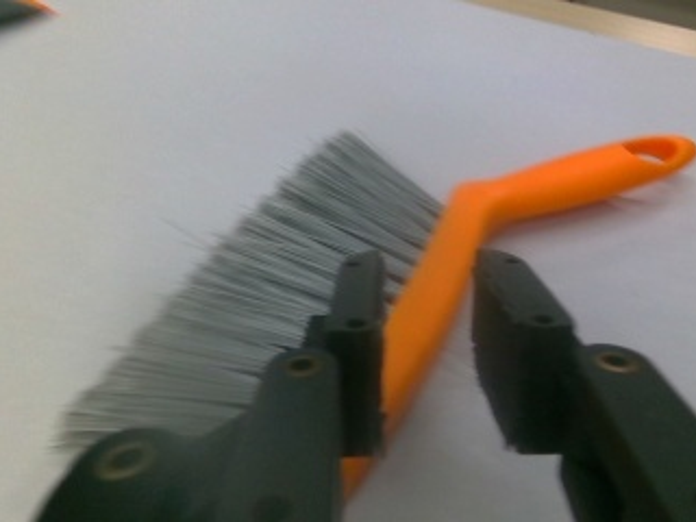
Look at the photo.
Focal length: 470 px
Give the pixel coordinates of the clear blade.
not found
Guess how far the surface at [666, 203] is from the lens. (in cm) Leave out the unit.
18.4
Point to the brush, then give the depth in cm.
[423, 305], 12.8 cm
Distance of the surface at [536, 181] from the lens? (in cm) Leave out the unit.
17.3
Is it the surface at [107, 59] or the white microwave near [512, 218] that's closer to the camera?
no white microwave in this image
